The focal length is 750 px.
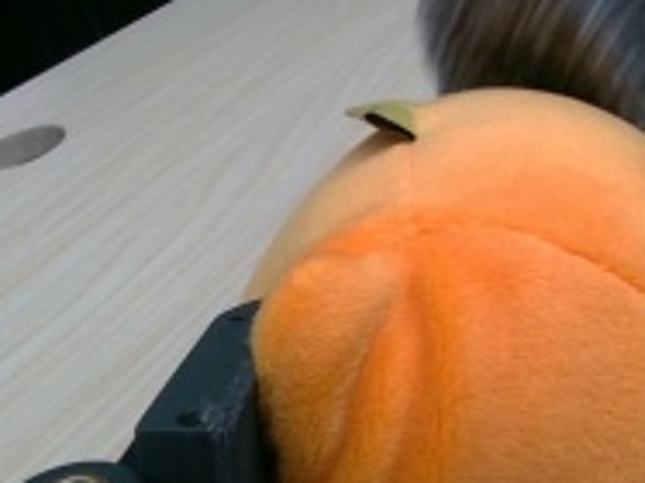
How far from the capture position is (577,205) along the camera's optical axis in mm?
82

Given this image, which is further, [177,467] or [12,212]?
[12,212]

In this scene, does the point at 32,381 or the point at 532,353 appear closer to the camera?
the point at 532,353

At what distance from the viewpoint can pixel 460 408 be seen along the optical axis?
74 mm

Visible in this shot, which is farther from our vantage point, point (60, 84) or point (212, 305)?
point (60, 84)

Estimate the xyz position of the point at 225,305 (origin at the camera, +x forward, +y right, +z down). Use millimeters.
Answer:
(291, -35, 25)

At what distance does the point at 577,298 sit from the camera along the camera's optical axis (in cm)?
7.7

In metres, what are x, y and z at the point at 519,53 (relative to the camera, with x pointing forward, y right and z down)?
(0.135, 0.036, -0.034)

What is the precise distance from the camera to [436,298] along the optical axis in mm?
79

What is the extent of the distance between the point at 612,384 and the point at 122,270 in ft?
0.913

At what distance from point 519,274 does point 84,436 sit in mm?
209

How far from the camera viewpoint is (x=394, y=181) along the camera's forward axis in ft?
0.294

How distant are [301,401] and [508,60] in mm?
84

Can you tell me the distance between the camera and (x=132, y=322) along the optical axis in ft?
0.973

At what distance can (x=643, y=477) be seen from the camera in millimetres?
71

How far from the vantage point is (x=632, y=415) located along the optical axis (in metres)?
0.073

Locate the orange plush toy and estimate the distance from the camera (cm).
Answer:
[508, 405], 7.3 cm
